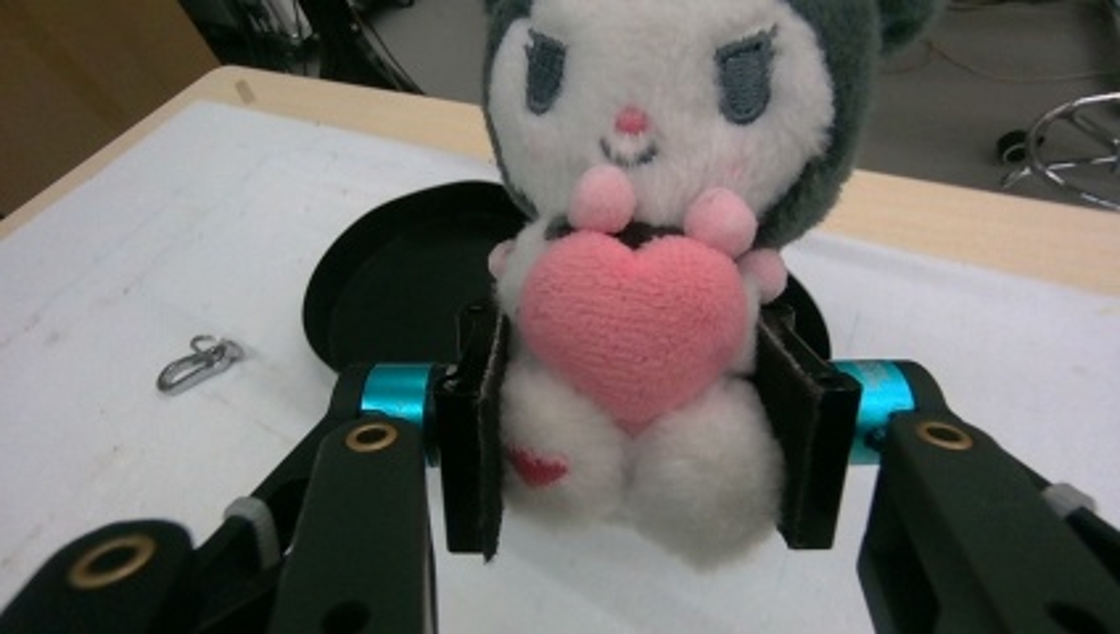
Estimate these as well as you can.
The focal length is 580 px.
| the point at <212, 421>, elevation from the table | 0.0 cm |
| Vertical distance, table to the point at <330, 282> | 1.8 cm |
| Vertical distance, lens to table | 26.1 cm |
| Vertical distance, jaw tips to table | 16.8 cm |
